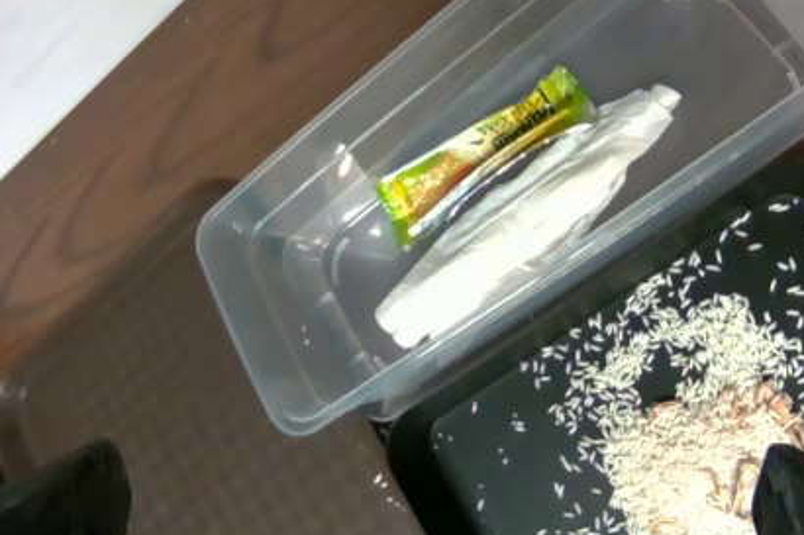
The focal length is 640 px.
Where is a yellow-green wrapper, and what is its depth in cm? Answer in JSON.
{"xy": [420, 189], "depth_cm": 37.7}
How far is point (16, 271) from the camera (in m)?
0.539
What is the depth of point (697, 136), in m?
0.338
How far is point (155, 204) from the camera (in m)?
0.485
